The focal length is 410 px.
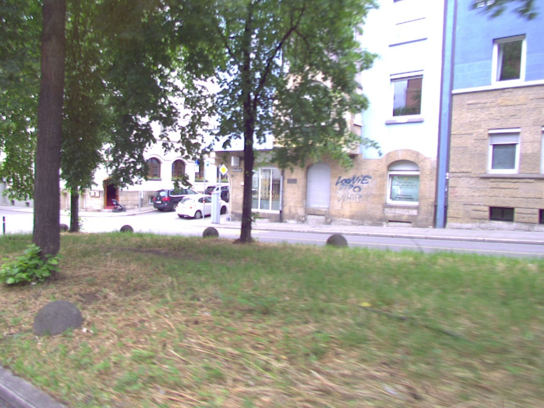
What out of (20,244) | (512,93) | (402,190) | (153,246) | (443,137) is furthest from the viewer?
(402,190)

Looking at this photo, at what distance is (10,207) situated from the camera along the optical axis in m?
41.3

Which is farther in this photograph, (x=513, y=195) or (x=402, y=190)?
(x=402, y=190)

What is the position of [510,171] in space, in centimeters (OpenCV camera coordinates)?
(862, -116, 1612)

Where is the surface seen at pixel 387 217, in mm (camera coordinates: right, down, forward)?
(4894, 579, 18469)

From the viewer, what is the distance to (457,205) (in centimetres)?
1695

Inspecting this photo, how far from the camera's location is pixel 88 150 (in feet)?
28.8

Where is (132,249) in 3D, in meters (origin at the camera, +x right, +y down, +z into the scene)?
(-3.26, 1.04, 9.37)

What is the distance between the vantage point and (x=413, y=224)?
17.9 m

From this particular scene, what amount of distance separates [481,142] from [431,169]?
196 centimetres

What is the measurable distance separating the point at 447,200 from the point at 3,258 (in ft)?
50.6

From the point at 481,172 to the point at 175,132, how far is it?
12.1 meters

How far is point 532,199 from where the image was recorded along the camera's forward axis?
613 inches

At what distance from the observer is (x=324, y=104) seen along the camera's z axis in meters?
8.33

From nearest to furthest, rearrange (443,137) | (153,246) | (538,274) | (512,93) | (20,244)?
1. (538,274)
2. (153,246)
3. (20,244)
4. (512,93)
5. (443,137)

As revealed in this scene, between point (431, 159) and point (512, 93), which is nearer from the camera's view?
point (512, 93)

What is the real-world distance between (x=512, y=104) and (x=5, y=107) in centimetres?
1668

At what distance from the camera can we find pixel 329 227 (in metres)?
19.2

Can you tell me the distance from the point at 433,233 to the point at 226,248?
31.7 ft

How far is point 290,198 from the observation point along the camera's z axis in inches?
837

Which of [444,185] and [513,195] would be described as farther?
[444,185]

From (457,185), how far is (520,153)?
227 cm

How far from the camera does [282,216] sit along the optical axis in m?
21.4
